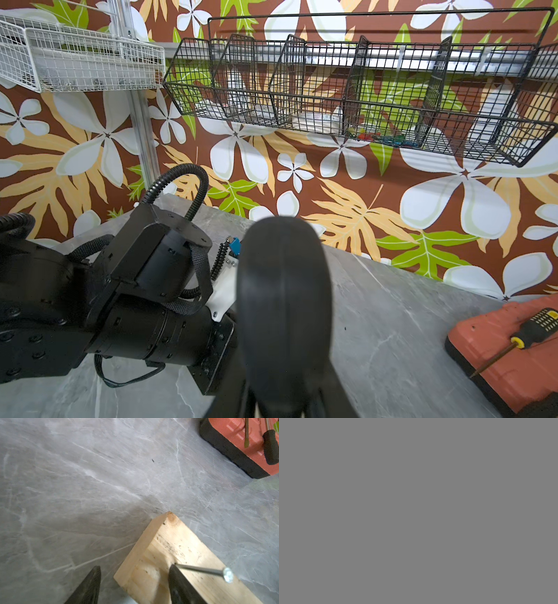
How far must I translate sideways so my jaws align with the tool case at (227, 426)? In inches, please. Round it.
Answer: 7 inches to the right
Forward distance along the gripper's axis, fingertips to the tool case at (227, 426)? In inches, please. Round it.
Answer: 8 inches
Given the wrist camera frame, should the end effector be moved up or down to point directly at the tool case at (227, 426)?
Answer: Up
Is the wooden block at (174, 557) at a distance of less than 3 inches from the tips of the gripper fingers? (yes/no)
Answer: Yes
